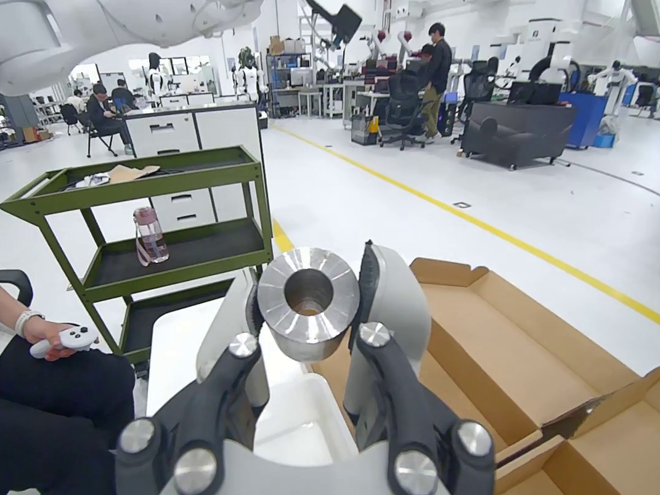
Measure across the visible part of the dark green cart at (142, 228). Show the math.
Real size: about 73.2 cm
Opposite edges: (71, 284), (244, 149)
Apparent size = sqrt((244 - 71)^2 + (284 - 149)^2) = 219 px
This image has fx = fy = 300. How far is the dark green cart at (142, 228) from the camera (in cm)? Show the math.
Depth = focal length * real size / apparent size = 300 * 73.2 / 219 = 100.3 cm
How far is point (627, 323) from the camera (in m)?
1.225
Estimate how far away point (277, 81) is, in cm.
556.4
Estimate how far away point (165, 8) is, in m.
0.362
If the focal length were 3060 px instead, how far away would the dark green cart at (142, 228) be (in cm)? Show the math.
Depth = focal length * real size / apparent size = 3060 * 73.2 / 219 = 1022.8 cm
